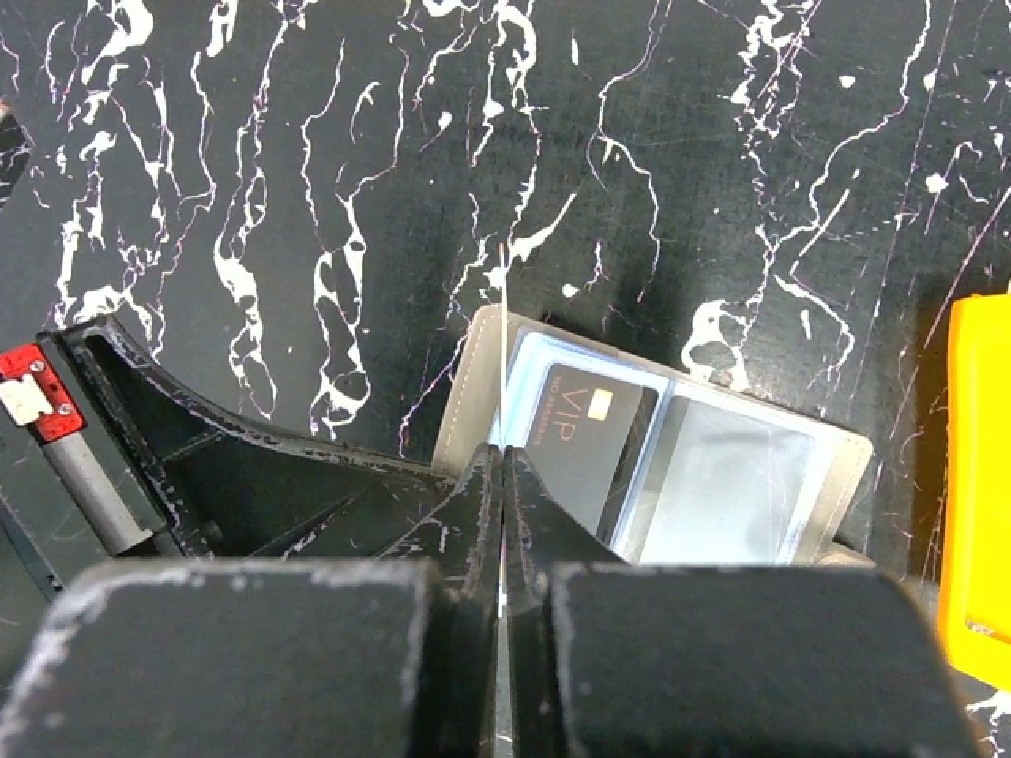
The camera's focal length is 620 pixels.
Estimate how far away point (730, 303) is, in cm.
23.7
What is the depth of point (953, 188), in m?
0.217
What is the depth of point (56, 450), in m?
0.128
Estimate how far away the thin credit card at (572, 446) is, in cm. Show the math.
Actual span ≈ 4.5 cm
Opposite edges: (529, 432), (635, 468)
Apparent span = sqrt((635 - 529)^2 + (468 - 432)^2) = 112 px
Depth = focal length * actual span / apparent span = 620 * 4.5 / 112 = 24.9 cm
